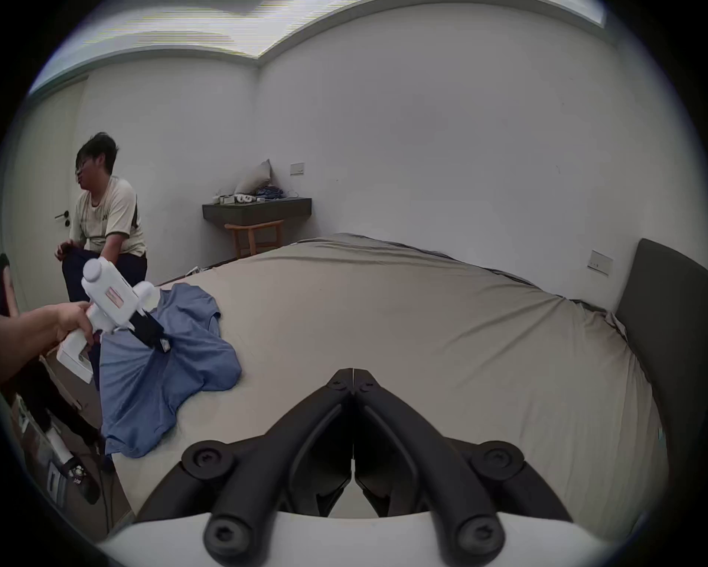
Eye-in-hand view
Give me the range from the camera to the surface at (434, 262).
Answer: Approximately 104.9 cm
Less than 98 cm from the camera: is that where the surface at (284, 330) is? Answer yes or no.
Answer: Yes
Estimate the distance from the camera to the surface at (485, 356).
Answer: Approximately 44.4 cm
Is the surface at (186, 363) less than 20 cm from the camera? Answer yes or no.
Answer: No
